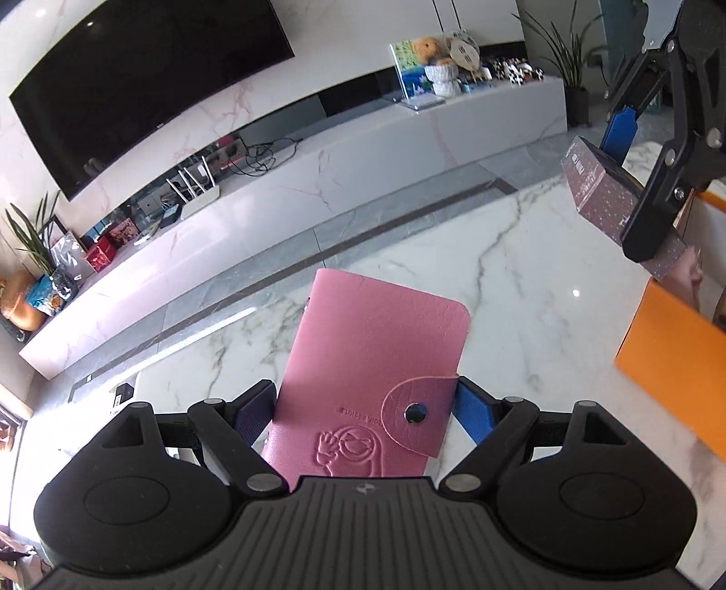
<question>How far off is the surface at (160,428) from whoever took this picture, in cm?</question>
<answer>7.8 cm</answer>
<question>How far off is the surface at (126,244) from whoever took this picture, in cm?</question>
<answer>130.9 cm</answer>
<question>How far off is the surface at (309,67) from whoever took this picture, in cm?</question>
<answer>112.9 cm</answer>
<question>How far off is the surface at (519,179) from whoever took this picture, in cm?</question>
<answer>118.2 cm</answer>
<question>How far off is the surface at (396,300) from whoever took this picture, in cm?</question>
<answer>12.2 cm</answer>
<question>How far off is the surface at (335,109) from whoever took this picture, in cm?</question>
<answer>133.9 cm</answer>
